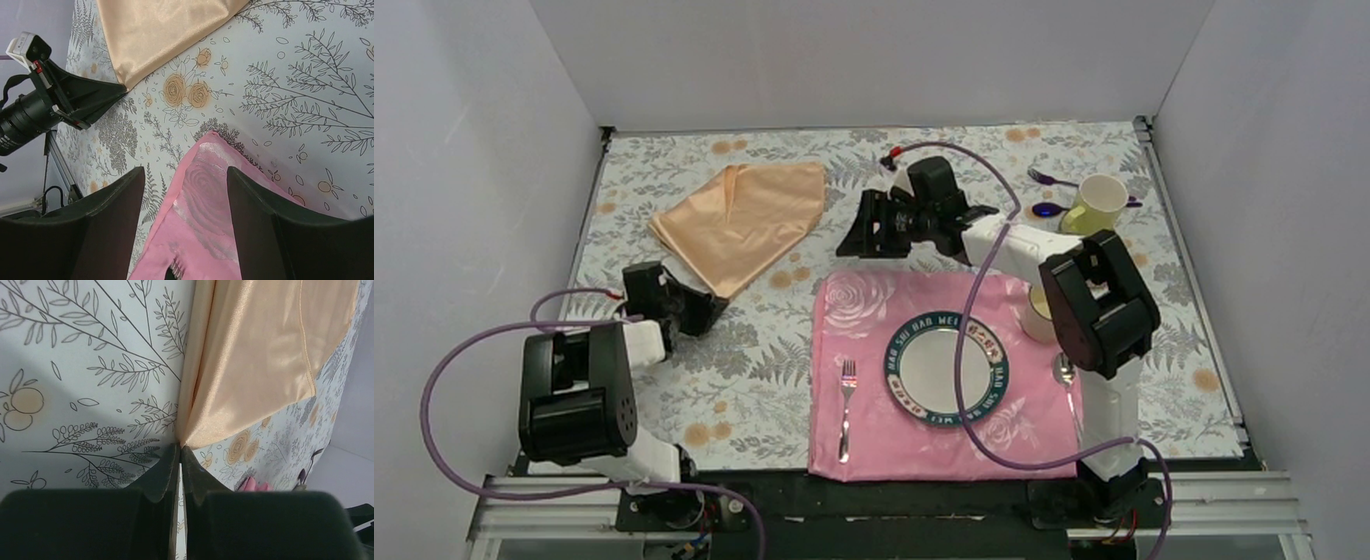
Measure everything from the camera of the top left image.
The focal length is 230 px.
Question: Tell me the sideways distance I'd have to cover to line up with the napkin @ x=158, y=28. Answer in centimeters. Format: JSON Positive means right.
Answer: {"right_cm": -3}

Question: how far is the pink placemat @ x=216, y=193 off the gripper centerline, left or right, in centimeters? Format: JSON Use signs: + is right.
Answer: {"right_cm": 3}

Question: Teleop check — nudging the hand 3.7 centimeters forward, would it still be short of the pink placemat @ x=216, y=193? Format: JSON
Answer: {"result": false}

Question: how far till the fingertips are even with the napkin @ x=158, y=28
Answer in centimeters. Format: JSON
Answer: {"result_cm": 21}

